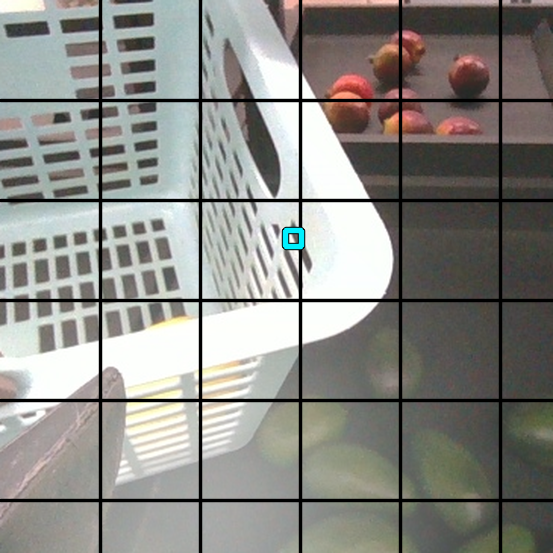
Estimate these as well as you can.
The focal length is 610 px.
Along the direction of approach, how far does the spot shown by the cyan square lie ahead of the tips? ~14.7 cm
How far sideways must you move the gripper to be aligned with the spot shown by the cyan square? 2.1 cm to the left
